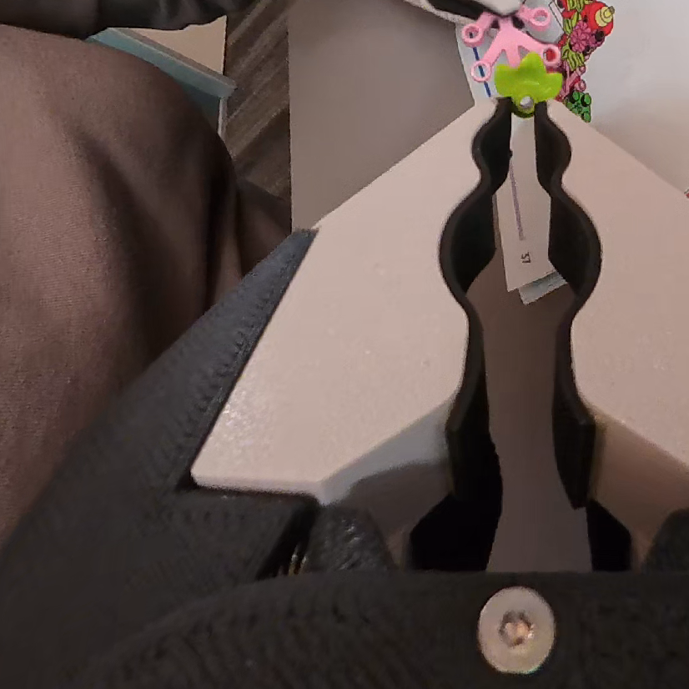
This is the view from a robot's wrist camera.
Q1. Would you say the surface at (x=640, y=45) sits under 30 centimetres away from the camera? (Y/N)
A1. Y.

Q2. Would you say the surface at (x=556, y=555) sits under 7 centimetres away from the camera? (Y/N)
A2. N.

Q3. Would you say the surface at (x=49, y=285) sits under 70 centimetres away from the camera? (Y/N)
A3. Y.

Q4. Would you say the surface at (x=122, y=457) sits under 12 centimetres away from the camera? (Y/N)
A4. Y.

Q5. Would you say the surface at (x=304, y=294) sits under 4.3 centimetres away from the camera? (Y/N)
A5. N.

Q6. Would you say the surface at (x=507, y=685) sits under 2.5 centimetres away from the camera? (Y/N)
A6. N.

